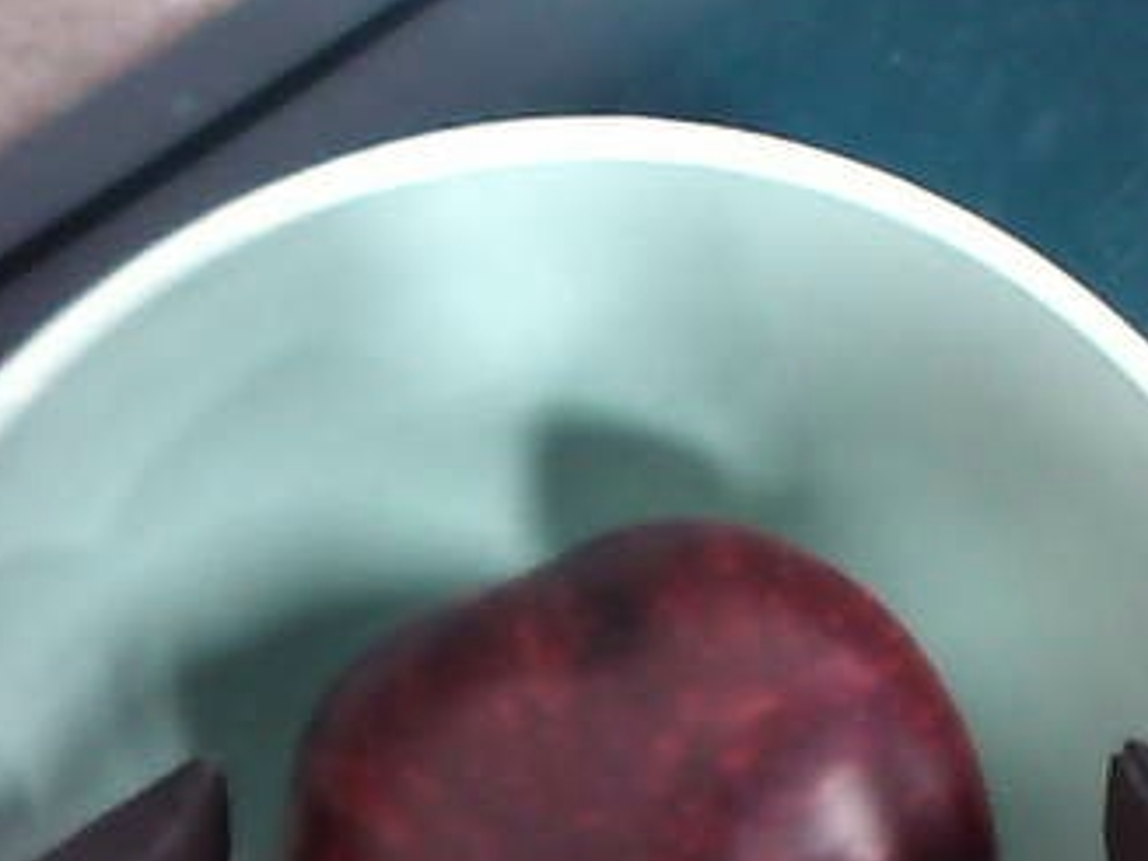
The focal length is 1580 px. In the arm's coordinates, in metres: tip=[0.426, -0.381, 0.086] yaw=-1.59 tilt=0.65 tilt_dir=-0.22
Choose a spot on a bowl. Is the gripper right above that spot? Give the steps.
Bowl: pixel (442, 358)
Where the gripper would land: (686, 797)
Offset right in the picture ≈ -0.020 m
Offset up in the picture ≈ 0.042 m
Picture right, in the arm's axes = (cos(yaw), sin(yaw)) = (cos(-1.59), sin(-1.59)) = (-0.019, -1.000)
Picture up, in the arm's axes = (-sin(yaw), cos(yaw)) = (1.000, -0.019)
Move = offset right × picture right + offset up × picture up = -0.020 × (-0.019, -1.000) + 0.042 × (1.000, -0.019) = (0.042, 0.019) m
New position = tip + move = (0.426, -0.381) + (0.042, 0.019) = (0.468, -0.362) m
Length of the move = √(0.042² + 0.019²) = 0.046 m
Lined up (within 0.02 m)? 0.046 ≥ 0.02, so no
